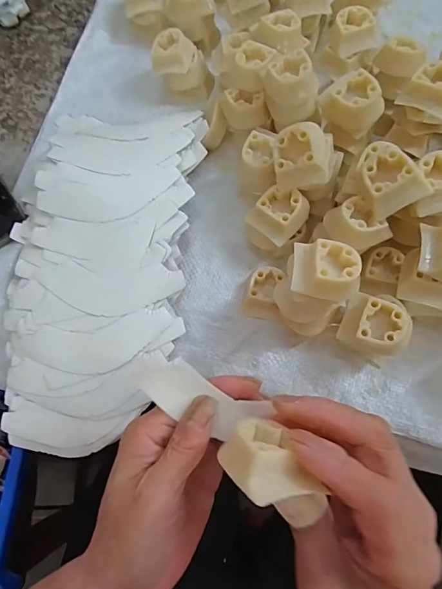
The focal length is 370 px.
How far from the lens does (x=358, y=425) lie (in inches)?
6.70

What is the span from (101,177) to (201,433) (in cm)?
22.4

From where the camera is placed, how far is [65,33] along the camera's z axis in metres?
0.43

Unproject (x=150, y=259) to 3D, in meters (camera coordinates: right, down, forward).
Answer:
(-0.056, -0.028, 0.297)

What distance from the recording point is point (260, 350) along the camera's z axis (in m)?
0.30

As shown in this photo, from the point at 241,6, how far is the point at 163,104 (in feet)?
0.38

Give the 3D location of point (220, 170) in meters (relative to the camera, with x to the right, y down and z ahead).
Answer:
(-0.001, -0.117, 0.354)

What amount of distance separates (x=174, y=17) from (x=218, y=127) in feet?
0.49

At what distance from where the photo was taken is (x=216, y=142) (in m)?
0.34

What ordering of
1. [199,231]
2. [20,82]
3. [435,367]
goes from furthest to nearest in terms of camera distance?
[20,82], [199,231], [435,367]

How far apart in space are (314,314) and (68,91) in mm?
336

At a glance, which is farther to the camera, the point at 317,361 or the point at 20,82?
the point at 20,82

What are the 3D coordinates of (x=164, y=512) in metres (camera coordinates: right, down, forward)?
(-0.027, 0.106, 0.182)

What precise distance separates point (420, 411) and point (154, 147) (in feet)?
1.00

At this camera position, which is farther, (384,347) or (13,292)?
(13,292)

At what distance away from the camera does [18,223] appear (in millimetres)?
325

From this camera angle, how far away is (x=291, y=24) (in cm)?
32.8

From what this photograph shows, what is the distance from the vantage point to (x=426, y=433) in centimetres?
27.5

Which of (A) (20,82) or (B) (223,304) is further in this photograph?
(A) (20,82)

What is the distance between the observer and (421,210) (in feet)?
0.87

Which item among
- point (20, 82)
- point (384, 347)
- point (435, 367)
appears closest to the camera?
point (384, 347)

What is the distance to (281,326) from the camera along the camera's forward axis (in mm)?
301

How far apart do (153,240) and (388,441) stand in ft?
0.71
